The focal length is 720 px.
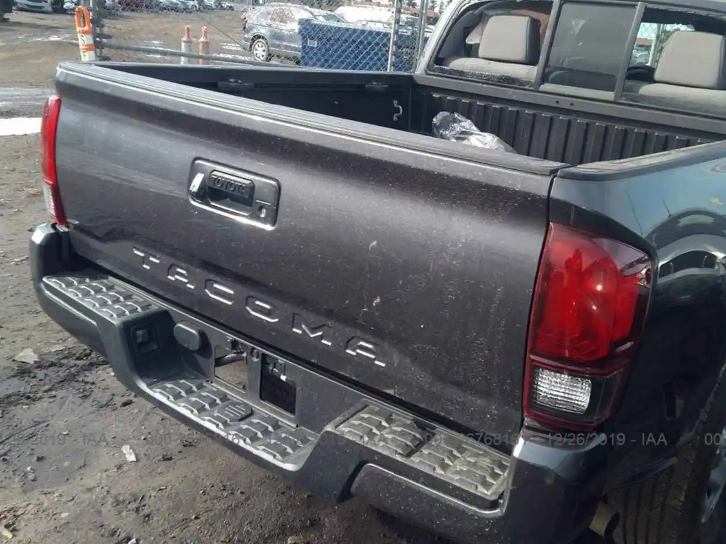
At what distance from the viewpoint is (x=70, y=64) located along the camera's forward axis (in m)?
2.83

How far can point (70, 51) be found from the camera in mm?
18350

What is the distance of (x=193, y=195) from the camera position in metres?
2.36

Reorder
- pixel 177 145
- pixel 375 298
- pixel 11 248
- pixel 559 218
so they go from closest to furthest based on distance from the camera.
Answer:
1. pixel 559 218
2. pixel 375 298
3. pixel 177 145
4. pixel 11 248

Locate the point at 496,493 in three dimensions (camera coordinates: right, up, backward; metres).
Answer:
(0.33, -0.55, -1.80)

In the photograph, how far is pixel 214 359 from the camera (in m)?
2.56

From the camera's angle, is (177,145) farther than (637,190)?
Yes

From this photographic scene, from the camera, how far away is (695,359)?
1992mm

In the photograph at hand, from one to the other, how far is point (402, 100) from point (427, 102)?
0.15m

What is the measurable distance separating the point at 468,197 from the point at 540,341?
0.39m

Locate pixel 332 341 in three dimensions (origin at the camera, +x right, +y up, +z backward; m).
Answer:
(-0.09, -0.20, -2.12)

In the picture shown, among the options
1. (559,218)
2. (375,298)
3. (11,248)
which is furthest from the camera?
(11,248)

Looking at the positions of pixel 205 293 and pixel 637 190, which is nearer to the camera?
pixel 637 190

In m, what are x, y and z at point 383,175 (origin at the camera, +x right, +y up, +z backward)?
(0.06, 0.26, -1.91)

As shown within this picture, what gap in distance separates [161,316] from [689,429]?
5.83 ft

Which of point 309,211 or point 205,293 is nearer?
point 309,211

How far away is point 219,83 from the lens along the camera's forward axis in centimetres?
327

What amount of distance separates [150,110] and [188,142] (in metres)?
0.21

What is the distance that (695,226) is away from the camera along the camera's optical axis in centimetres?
189

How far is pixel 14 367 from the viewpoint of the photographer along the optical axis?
3.70 metres

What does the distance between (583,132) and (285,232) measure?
7.15ft

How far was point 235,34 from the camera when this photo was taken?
2009cm

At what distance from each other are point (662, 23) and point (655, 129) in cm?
57
